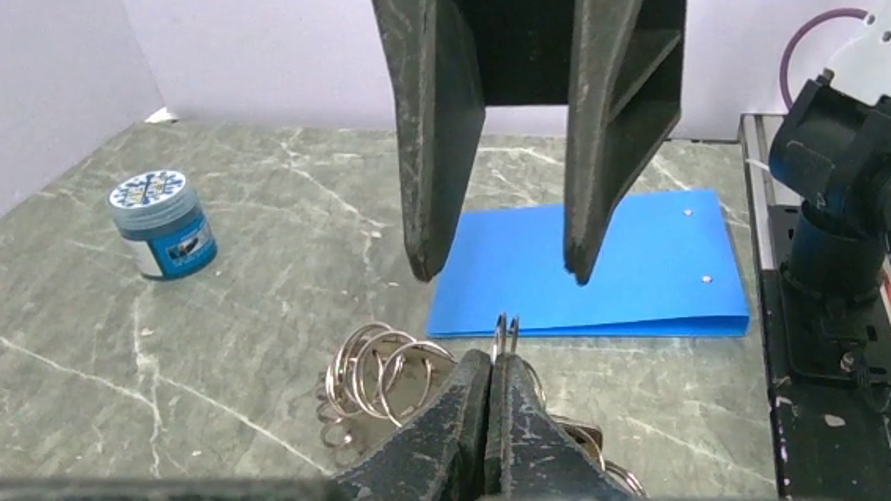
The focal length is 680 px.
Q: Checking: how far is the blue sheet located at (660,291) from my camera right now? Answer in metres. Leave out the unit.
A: 0.487
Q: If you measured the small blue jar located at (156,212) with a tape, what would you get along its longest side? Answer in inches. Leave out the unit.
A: 3.5
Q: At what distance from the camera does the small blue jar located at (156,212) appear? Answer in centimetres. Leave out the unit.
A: 52.4
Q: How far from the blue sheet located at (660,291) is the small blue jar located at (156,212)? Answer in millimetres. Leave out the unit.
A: 390
